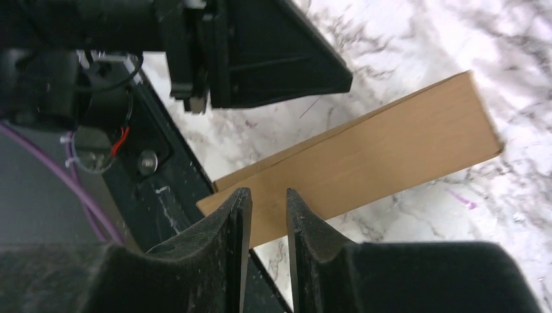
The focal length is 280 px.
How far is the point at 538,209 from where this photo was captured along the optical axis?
0.725ft

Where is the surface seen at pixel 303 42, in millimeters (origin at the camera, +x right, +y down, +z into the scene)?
(13, -62, 150)

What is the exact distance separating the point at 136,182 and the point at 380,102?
0.298 metres

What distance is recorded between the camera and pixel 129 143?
0.355 meters

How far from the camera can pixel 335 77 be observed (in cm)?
16.8

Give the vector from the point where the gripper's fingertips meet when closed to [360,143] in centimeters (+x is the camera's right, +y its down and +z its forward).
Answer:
(5.3, -2.7, 1.3)

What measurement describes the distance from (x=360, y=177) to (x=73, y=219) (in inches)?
15.42

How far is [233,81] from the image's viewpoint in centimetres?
14.9

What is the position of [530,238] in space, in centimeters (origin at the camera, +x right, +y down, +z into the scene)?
(20.0, 6.4, 22.2)

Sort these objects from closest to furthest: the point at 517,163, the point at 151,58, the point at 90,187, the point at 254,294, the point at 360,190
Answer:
the point at 360,190 → the point at 517,163 → the point at 254,294 → the point at 151,58 → the point at 90,187

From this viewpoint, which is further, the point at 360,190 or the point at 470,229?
the point at 470,229

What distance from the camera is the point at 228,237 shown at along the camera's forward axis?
0.090m

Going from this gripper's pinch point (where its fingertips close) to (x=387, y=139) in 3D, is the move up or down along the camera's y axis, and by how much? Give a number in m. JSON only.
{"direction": "up", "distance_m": 0.029}

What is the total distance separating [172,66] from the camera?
126 millimetres

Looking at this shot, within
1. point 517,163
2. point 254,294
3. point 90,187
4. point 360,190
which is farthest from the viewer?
point 90,187

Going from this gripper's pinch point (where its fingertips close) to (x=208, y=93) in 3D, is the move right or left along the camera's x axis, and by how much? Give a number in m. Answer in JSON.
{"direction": "left", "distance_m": 0.032}

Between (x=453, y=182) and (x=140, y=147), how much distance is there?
340mm

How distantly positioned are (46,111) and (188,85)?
0.197m

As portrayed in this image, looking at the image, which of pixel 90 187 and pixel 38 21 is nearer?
pixel 38 21

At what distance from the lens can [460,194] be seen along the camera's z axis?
239 mm

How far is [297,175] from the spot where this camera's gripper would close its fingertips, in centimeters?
3.0

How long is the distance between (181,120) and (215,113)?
0.155 ft

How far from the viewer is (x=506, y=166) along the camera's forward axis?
0.229 metres

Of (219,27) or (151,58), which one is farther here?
(151,58)

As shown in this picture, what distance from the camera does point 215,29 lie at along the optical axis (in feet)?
0.409

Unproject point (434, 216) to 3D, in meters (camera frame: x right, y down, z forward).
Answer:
(0.137, 0.051, 0.245)

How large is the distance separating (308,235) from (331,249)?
1.3 cm
